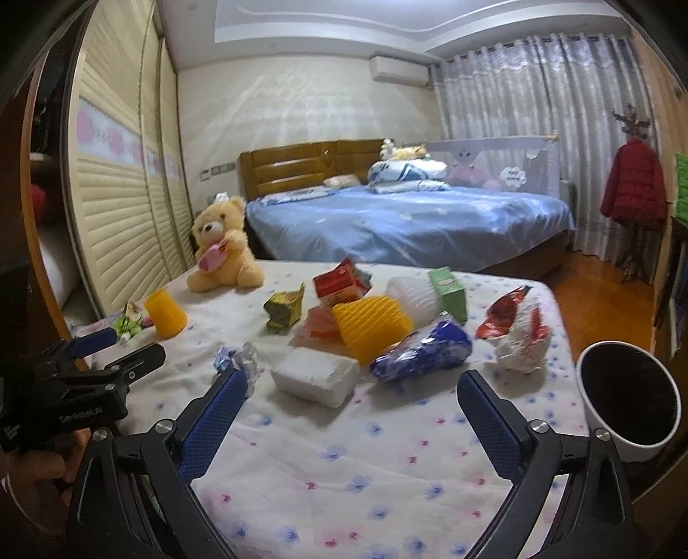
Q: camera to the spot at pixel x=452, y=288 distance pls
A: approx. 32.3 centimetres
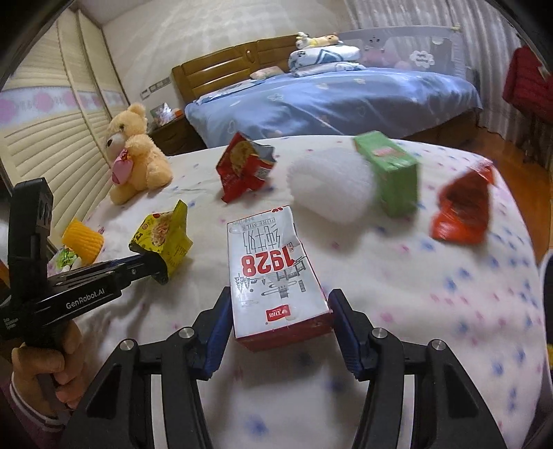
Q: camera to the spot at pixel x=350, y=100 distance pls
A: approx. 49.5 centimetres
